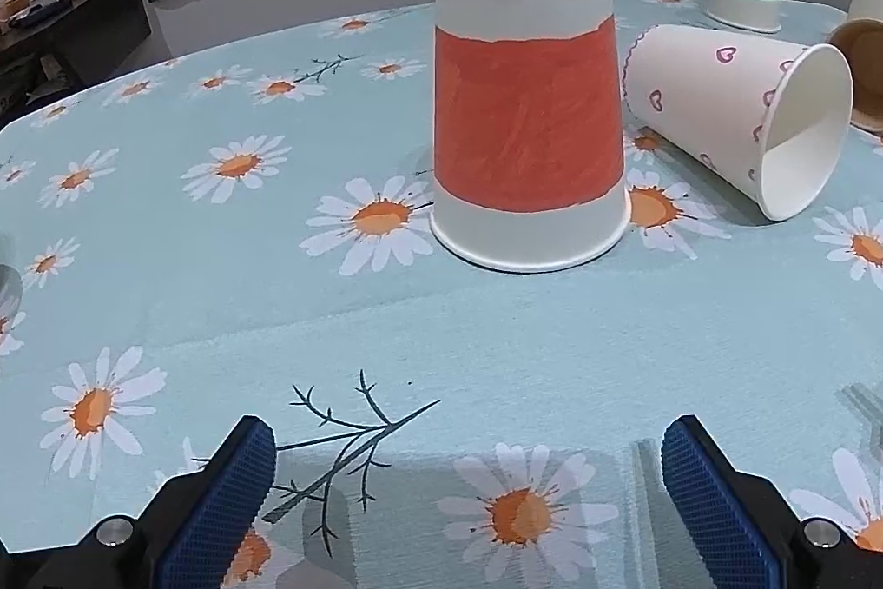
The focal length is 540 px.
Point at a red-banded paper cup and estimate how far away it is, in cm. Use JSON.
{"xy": [526, 121], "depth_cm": 14.8}
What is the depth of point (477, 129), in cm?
15.4
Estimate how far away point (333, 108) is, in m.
0.290
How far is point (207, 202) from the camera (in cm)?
22.9
